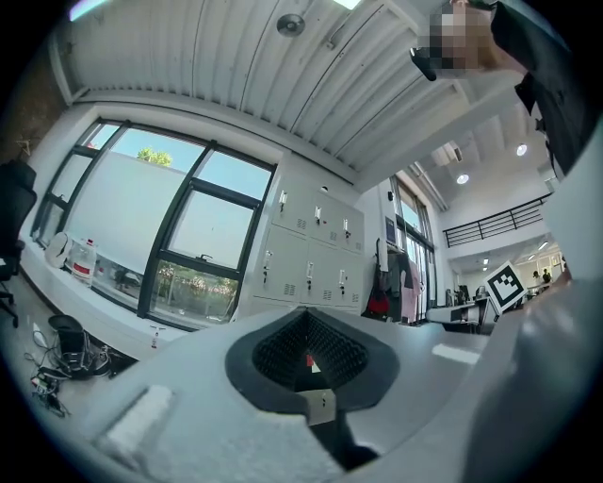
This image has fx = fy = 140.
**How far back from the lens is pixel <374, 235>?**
2.08 m.

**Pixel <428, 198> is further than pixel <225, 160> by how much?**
3.21 m.

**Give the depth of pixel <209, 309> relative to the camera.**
1.20 m.

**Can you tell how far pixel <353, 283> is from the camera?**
1.09 m.

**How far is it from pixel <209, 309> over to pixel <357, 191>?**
2.55 m.

